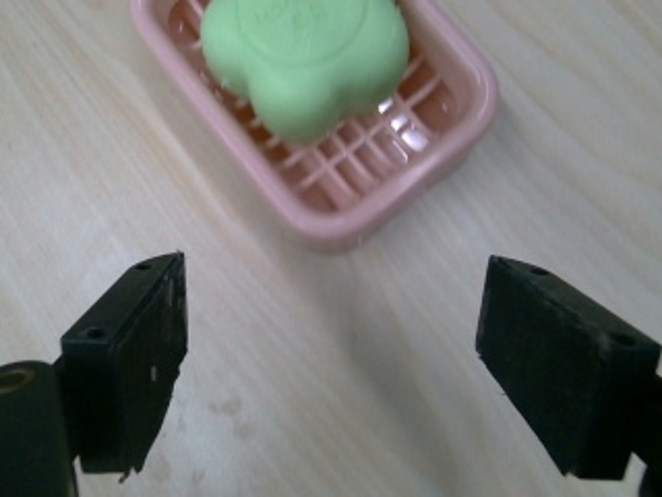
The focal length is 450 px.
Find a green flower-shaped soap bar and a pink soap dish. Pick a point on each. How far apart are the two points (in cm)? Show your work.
Green flower-shaped soap bar: at (309, 56), depth ≈ 12.9 cm
Pink soap dish: at (336, 183), depth ≈ 16.2 cm
Gap across the image ≈ 3.4 cm
Depth gap = 16.2 - 12.9 = 3.3 cm
Distance = √(gap across the image² + depth gap²) = √(3.4² + 3.3²) = 4.7 cm
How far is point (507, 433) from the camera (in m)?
0.162
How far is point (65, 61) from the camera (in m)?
0.194
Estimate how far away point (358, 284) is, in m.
0.172
